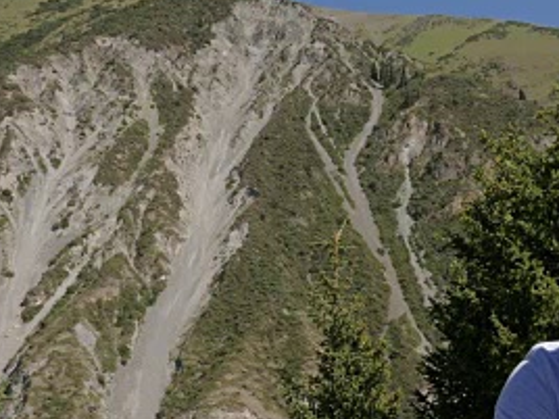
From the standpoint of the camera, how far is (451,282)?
15.8 metres

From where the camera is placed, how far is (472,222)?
1479cm

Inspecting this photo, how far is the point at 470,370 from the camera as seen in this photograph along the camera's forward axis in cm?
1348

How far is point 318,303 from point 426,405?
343 centimetres

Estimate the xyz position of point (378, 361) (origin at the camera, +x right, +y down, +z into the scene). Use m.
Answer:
(2.12, 3.25, 16.62)

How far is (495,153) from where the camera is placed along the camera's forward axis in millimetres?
13918

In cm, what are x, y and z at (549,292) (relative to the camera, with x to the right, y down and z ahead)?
(388, 119, 1092)

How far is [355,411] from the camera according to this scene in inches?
614

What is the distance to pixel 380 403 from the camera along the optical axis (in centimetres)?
1576

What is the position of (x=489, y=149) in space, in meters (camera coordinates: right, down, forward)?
(3.81, -1.11, 14.10)

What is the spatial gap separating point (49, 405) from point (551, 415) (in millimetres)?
86294

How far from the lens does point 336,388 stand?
15934 millimetres

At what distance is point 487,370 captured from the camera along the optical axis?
1315 cm

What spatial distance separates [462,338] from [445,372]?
4.32 feet

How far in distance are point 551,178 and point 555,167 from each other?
29 centimetres

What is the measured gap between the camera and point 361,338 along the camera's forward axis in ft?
55.5
